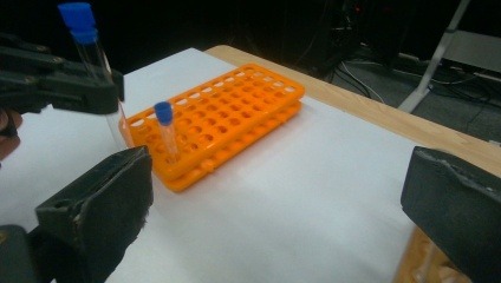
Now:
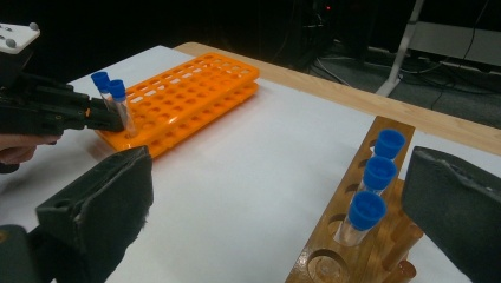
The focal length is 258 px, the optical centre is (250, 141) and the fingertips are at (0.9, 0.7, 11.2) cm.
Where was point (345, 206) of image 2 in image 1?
out of view
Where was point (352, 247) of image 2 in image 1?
out of view
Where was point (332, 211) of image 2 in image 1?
out of view
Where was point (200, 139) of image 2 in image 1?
[240, 163]
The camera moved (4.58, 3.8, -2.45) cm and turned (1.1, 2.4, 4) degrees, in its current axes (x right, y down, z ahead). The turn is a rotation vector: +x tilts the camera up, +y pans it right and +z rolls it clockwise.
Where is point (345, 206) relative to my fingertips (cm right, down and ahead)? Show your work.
Same point in image 1: out of view, so can't triangulate
Depth by eye ≈ 17.5 cm
Right of the camera = (x − centre x) × depth ÷ focal length = (345 − 250) × 17.5 ÷ 258 = 6.4 cm
Down from the camera = (y − centre y) × depth ÷ focal length = (206 − 141) × 17.5 ÷ 258 = 4.4 cm
From the fingertips = (right, down, depth) − fingertips = (6.4, 4.4, 17.5) − (0.9, 0.7, 11.2) = (5.5, 3.7, 6.3) cm
Would the fingertips close on that exact spot? no
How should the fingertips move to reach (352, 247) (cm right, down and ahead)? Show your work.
Same point in image 1: out of view, so can't triangulate
Depth by eye ≈ 15.4 cm
Right of the camera = (x − centre x) × depth ÷ focal length = (352 − 250) × 15.4 ÷ 258 = 6.1 cm
Down from the camera = (y − centre y) × depth ÷ focal length = (247 − 141) × 15.4 ÷ 258 = 6.3 cm
From the fingertips = (right, down, depth) − fingertips = (6.1, 6.3, 15.4) − (0.9, 0.7, 11.2) = (5.2, 5.6, 4.2) cm
Would the fingertips close on that exact spot? no
